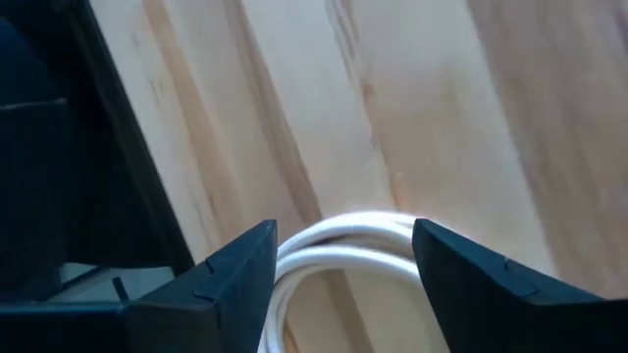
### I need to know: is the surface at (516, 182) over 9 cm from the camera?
yes

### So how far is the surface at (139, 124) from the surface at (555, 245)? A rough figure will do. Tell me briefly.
About 23 cm.

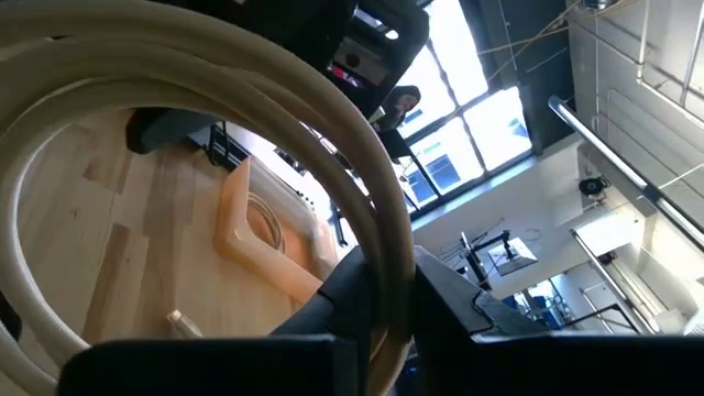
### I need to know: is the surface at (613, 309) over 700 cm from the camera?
no

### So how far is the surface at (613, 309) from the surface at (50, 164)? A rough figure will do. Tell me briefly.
About 415 cm.

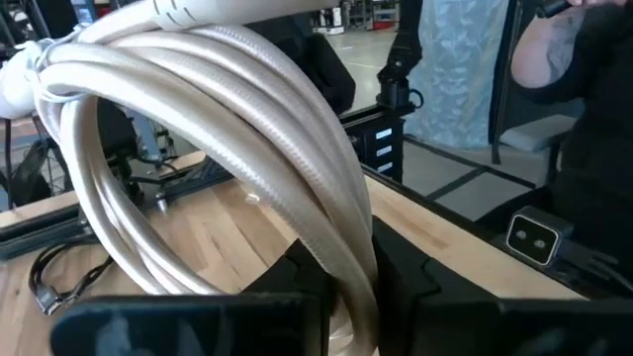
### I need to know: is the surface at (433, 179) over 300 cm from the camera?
no

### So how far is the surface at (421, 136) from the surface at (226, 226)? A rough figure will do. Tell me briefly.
About 263 cm.

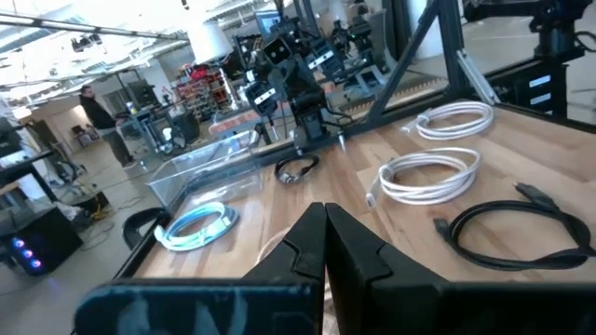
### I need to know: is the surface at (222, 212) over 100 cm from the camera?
no

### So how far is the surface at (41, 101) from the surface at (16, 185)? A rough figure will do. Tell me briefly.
About 154 cm.

